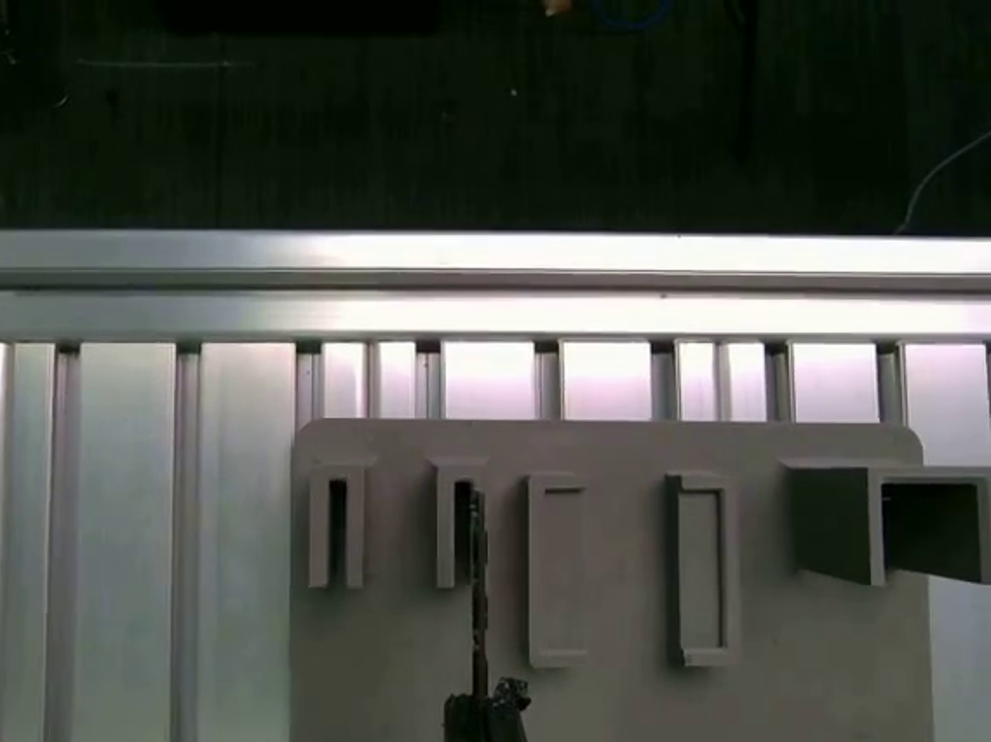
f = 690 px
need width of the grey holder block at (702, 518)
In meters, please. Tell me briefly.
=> The real width of the grey holder block at (702, 518) is roughly 0.020 m.
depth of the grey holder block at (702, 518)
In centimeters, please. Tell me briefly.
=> The camera is separated from the grey holder block at (702, 518) by 21.3 cm.
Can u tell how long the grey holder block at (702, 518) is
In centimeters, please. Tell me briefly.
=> The estimated length of the grey holder block at (702, 518) is 5.8 cm.
